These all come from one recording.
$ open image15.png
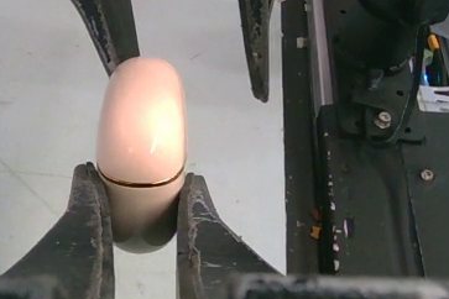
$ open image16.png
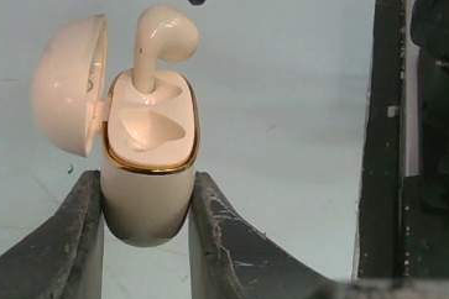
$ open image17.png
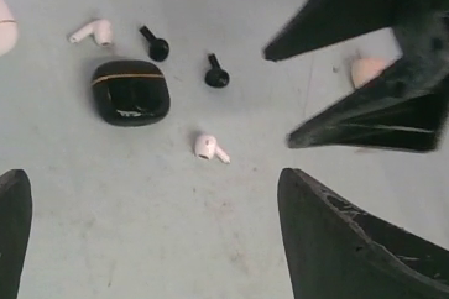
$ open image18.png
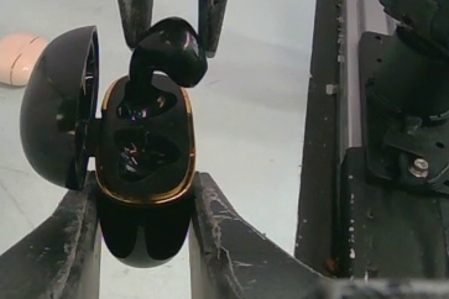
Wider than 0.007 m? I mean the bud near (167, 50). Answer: yes
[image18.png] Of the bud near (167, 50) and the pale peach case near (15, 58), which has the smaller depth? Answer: Comparing how far the bud near (167, 50) and the pale peach case near (15, 58) are from the camera, the nearer is the bud.
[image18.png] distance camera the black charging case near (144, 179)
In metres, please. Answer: From the lens, the black charging case near (144, 179) is about 0.116 m away.
